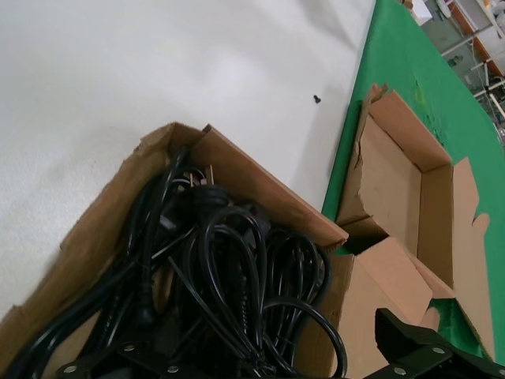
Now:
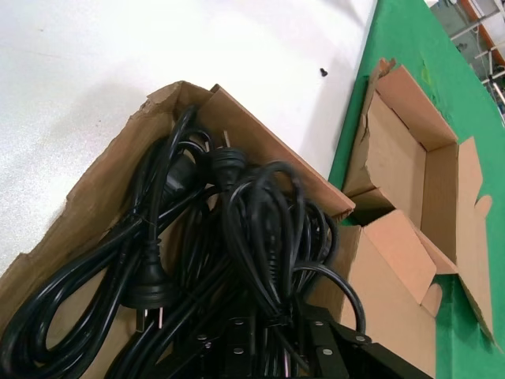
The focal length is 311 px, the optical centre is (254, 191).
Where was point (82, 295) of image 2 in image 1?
[76, 339]
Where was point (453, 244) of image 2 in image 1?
[449, 267]
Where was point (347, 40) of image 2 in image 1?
[340, 65]
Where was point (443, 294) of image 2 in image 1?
[440, 317]
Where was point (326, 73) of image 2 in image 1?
[319, 100]
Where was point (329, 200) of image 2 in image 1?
[322, 230]
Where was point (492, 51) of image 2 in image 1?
[488, 63]
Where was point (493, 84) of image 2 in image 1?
[490, 94]
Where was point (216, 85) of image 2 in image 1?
[208, 125]
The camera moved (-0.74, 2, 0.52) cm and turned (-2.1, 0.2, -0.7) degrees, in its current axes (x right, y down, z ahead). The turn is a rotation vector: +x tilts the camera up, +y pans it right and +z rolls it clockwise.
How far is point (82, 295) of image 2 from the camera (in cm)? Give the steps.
Same point in image 1: (76, 339)
Lens distortion: small
Corrected for the turn = (76, 339) rotated by (2.1, -0.2, 0.7) degrees = (76, 323)
Shift in y = 323 − 295 = 28 px
Pixels from centre = 323 − 191 = 132 px
Depth = (focal length × move down − pixels from centre × move ahead) / shift = (311 × 2 − 132 × 0.52) / 28 = (622 − 68.64) / 28 = 553.36 / 28 = 19.8 cm
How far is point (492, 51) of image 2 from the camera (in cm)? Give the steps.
Same point in image 1: (488, 63)
Lens distortion: small
Corrected for the turn = (488, 63) rotated by (2.1, -0.2, 0.7) degrees = (492, 53)
Shift in y = 53 − 51 = 2 px, too small to triangulate
Estimated depth ≈ 422.8 cm
